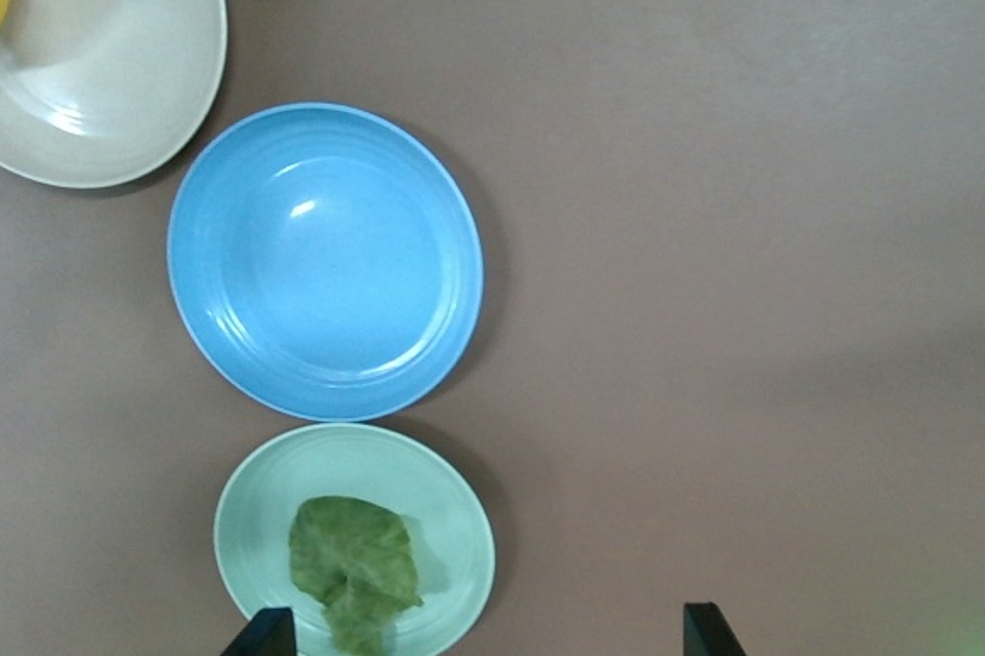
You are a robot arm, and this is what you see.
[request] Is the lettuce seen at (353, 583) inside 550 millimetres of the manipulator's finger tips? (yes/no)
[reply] Yes
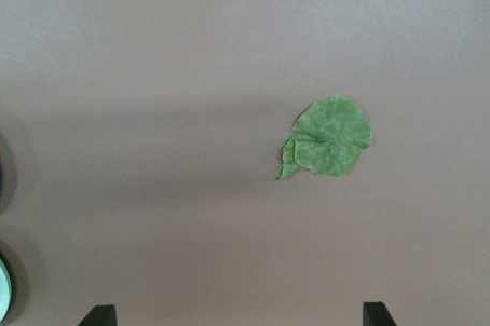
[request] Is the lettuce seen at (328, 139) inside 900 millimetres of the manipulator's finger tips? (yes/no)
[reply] Yes
